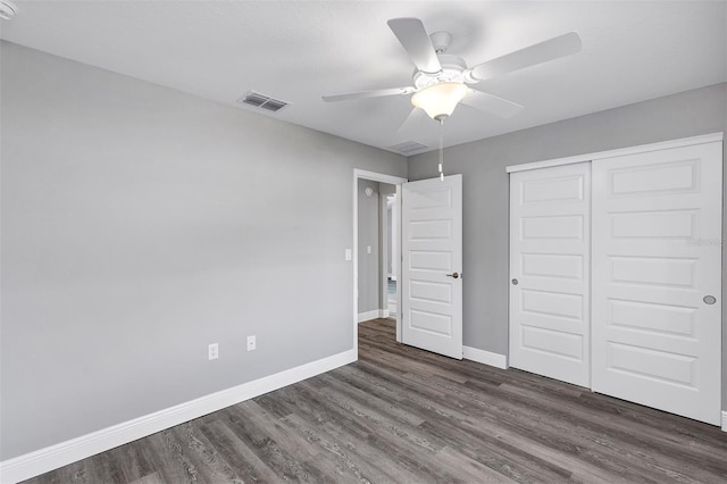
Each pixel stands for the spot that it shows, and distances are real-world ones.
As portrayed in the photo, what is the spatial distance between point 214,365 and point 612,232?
3.53 metres

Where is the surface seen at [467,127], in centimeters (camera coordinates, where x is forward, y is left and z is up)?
(342, -104, 114)

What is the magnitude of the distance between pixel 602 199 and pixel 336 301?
2.68m

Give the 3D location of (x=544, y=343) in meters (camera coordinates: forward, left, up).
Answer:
(3.39, -1.79, -1.01)

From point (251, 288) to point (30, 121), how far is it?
178 cm

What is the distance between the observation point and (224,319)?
9.29 ft

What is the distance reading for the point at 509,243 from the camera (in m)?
3.61

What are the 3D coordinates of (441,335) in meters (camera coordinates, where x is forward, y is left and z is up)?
(4.03, -0.92, -1.10)

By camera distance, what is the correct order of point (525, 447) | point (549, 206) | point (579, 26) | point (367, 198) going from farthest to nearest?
point (367, 198) → point (549, 206) → point (525, 447) → point (579, 26)

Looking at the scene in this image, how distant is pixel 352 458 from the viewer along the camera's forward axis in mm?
2154

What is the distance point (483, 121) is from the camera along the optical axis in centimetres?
321

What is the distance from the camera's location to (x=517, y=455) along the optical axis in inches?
85.9

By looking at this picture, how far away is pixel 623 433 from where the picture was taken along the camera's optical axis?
7.93 feet

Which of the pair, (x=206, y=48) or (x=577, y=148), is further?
(x=577, y=148)

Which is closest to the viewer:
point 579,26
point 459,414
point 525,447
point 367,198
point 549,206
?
point 579,26

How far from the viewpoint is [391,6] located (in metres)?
1.64

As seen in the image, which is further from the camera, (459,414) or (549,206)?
(549,206)

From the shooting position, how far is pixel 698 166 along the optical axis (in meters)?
2.55

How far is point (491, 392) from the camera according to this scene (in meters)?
3.06

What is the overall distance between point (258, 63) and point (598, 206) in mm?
2980

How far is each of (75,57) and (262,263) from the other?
6.10 feet

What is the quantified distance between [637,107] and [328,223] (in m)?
2.88

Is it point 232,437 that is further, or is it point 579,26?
point 232,437
